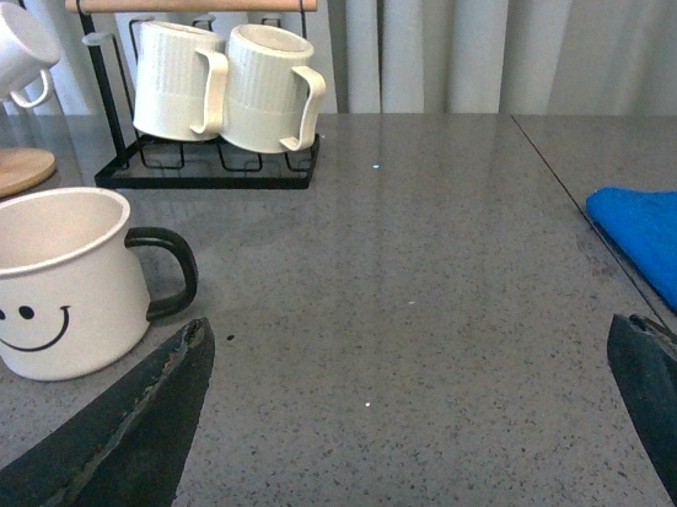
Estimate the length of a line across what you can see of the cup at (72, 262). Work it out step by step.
Actual size ≈ 11.9 cm
Endpoints: (34, 194), (124, 355)
Size in pixels = √((124 - 34)² + (355 - 194)²) = 184 px
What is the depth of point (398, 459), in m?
0.24
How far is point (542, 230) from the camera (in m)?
0.43
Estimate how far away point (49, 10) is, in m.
0.66
